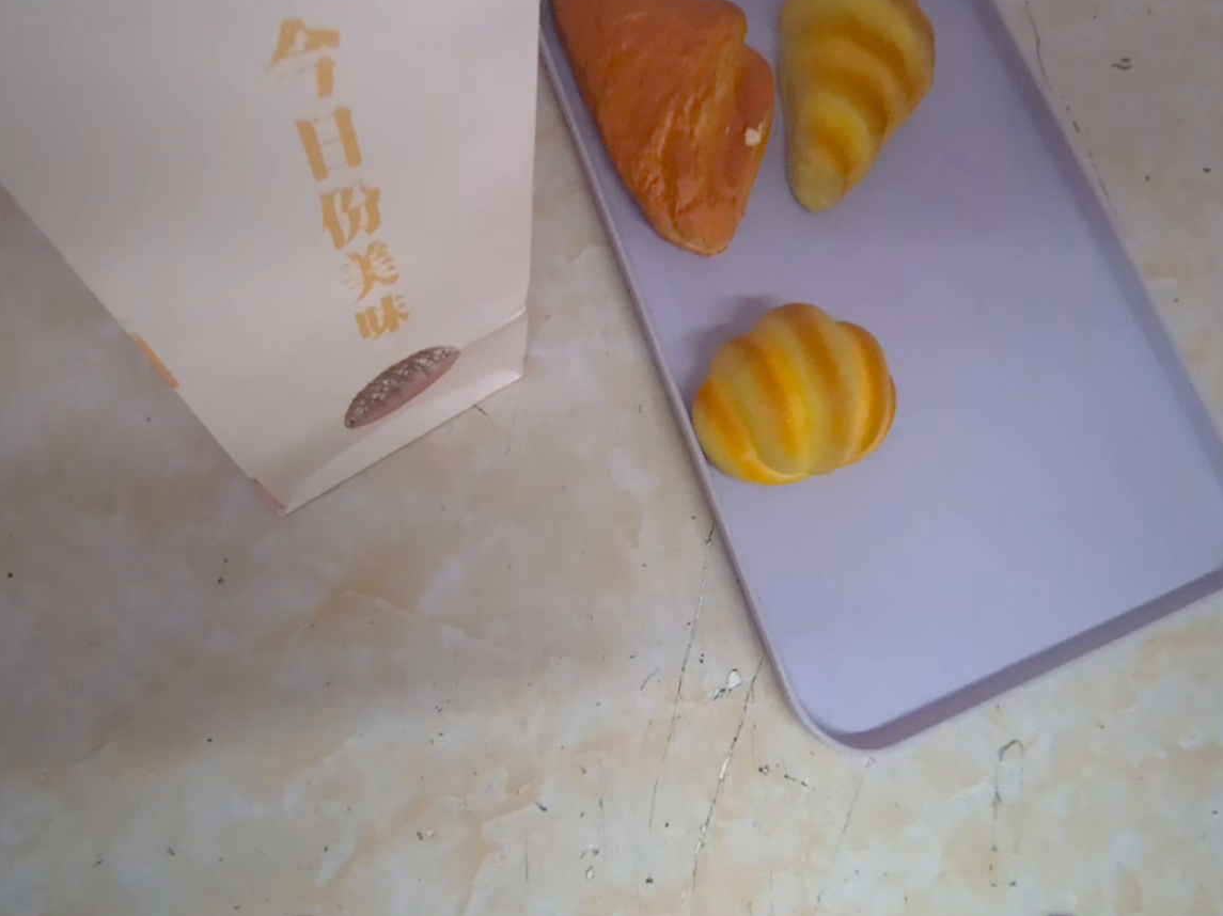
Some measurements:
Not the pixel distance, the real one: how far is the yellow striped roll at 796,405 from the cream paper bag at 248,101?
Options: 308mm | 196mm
196mm
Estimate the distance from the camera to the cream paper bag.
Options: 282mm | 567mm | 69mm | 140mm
140mm
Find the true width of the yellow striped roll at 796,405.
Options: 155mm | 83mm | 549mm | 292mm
83mm
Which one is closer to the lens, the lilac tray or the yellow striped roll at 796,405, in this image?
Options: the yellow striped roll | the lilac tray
the yellow striped roll
